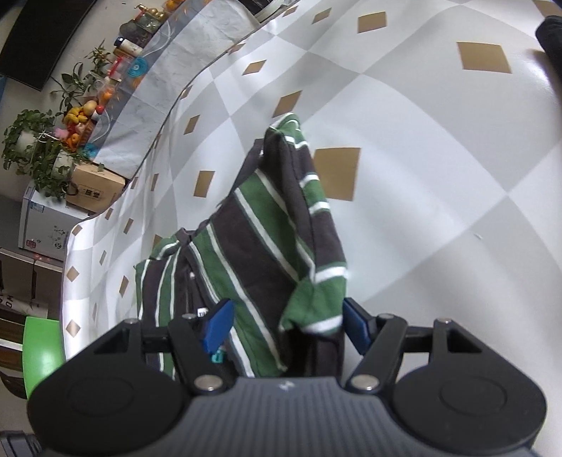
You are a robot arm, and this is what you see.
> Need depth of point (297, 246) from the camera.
The camera is 17.3 cm from point (297, 246).
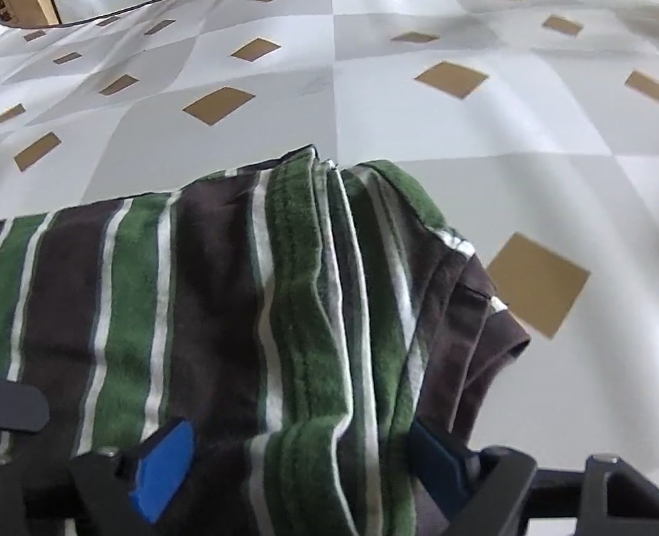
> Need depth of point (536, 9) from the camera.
The camera is 51.2 cm from point (536, 9).
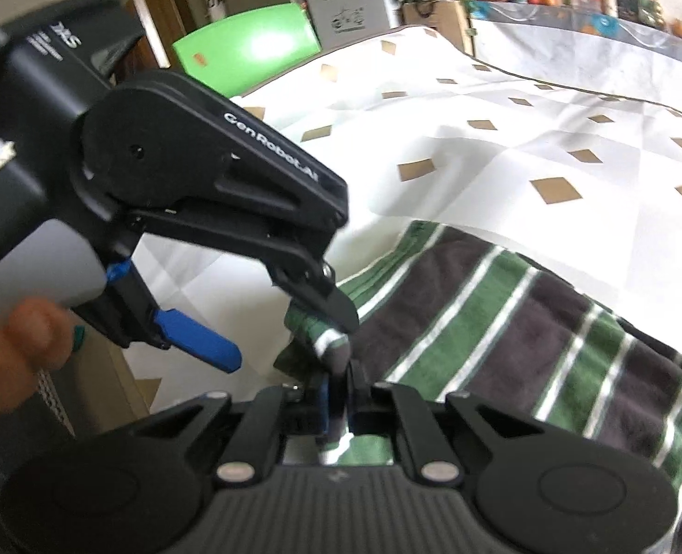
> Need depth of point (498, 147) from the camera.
The camera is 33.9 cm from point (498, 147).
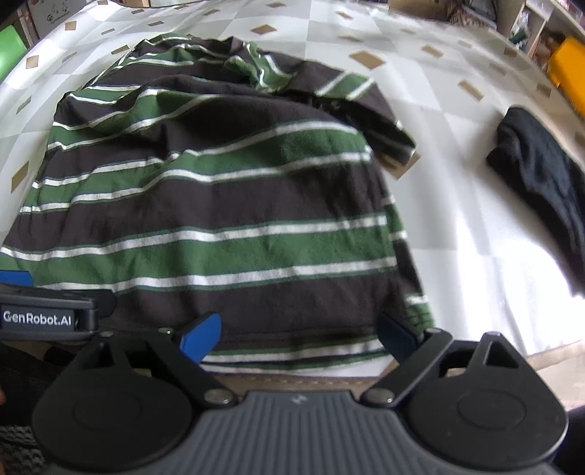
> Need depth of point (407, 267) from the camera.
The camera is 17.3 cm from point (407, 267).
